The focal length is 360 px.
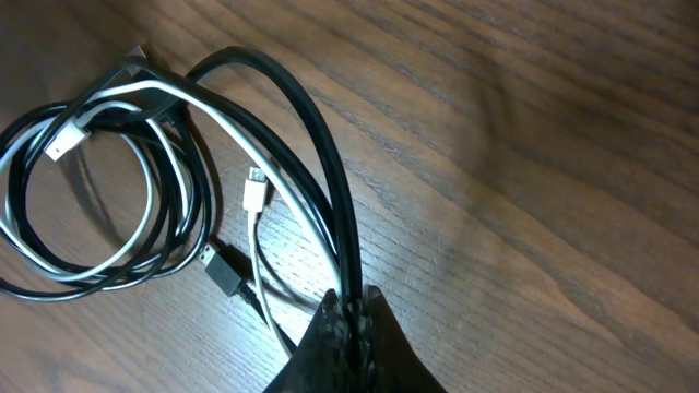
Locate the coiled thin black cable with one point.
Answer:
(331,174)

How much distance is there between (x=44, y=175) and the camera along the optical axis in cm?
22.0

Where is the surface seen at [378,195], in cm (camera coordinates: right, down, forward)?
(1.5, 0.1, 16.4)

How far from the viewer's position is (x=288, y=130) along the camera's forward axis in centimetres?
17.2

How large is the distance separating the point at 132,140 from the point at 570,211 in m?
0.22

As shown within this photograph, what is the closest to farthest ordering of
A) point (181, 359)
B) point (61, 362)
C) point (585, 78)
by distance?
point (585, 78) < point (181, 359) < point (61, 362)

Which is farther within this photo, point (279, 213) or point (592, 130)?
point (279, 213)

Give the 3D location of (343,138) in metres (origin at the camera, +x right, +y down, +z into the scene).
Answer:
(-0.001, -0.026, 0.165)

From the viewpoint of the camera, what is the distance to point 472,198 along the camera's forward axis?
153 millimetres

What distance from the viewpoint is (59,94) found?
0.678 feet

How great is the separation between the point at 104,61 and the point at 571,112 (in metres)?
0.23

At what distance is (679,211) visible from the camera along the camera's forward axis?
134 millimetres

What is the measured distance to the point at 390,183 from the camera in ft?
0.53

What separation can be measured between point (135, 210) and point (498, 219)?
0.638 ft

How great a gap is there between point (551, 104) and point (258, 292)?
0.16 m

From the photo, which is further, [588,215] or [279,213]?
[279,213]

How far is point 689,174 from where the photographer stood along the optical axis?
0.13 meters

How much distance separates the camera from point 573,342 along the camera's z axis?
0.15 m
